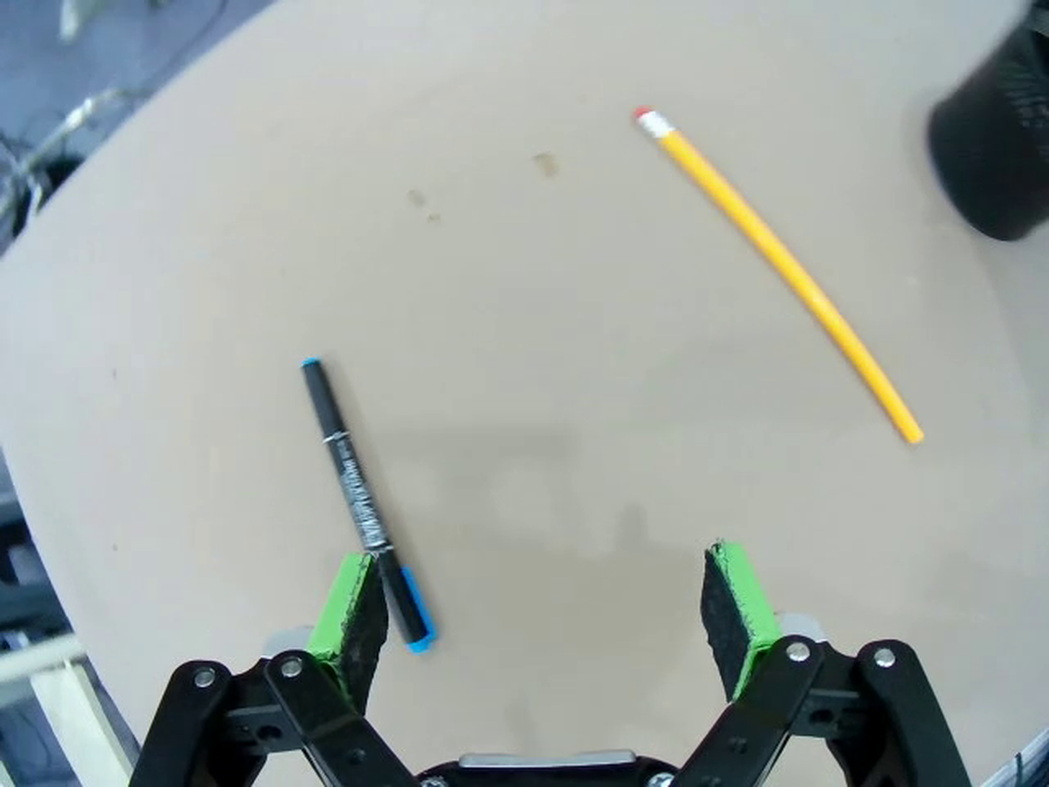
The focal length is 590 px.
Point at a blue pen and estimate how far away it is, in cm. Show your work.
Position in the image: (358, 500)
Opposite edges: (303, 362), (427, 650)
Size in pixels = sqrt((427 - 303)^2 + (650 - 362)^2) = 314 px
Physical size: about 13.4 cm
Distance from the camera = focal length * physical size / size in pixels = 590 * 13.4 / 314 = 25.2 cm
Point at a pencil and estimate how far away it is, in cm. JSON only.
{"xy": [782, 266], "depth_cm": 22.5}
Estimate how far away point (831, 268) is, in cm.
22.6
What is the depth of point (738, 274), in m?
0.231
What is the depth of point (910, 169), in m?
0.221
